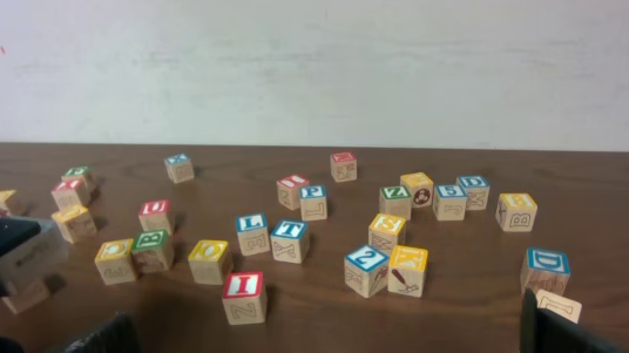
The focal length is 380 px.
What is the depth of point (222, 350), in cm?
29.4
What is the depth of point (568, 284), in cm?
33.6
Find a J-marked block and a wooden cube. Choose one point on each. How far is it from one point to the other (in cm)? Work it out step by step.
J-marked block: at (546, 270), depth: about 31.6 cm
Wooden cube: at (243, 298), depth: about 29.9 cm
Difference across the image: about 24.9 cm
Depth difference = 31.6 - 29.9 = 1.7 cm
Total distance = sqrt(difference across the image^2 + depth difference^2) = sqrt(24.9^2 + 1.7^2) = 25.0 cm
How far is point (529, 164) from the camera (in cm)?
53.4
